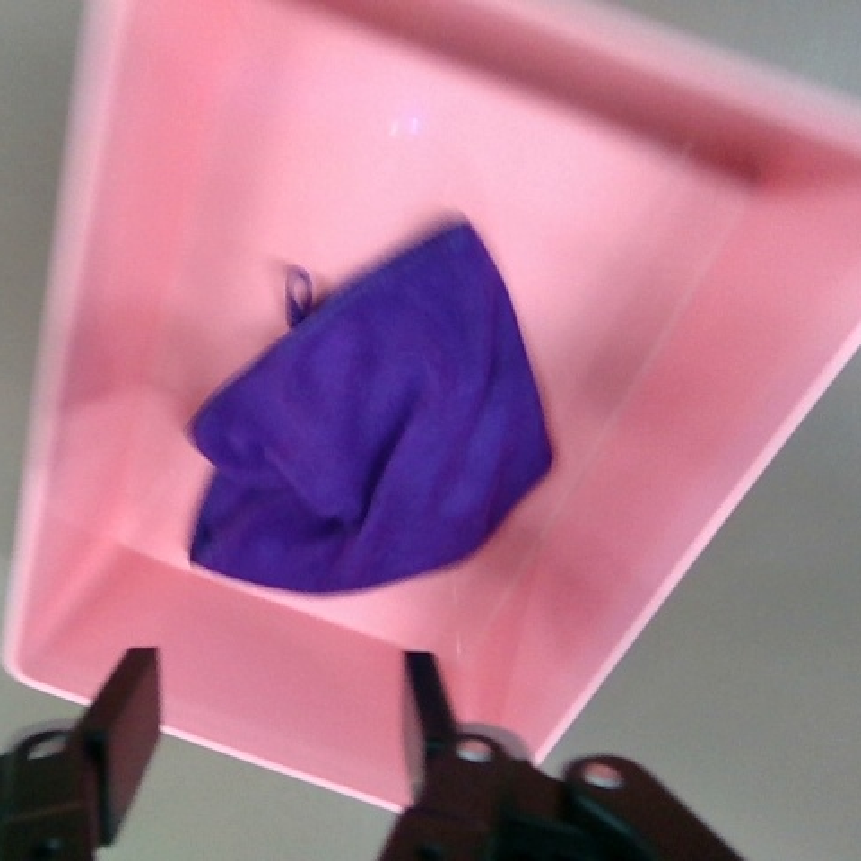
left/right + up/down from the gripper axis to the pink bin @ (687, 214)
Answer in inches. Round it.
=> The gripper should go 6 inches right and 5 inches up.
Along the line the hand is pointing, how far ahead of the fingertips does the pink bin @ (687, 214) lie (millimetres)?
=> Approximately 140 millimetres.
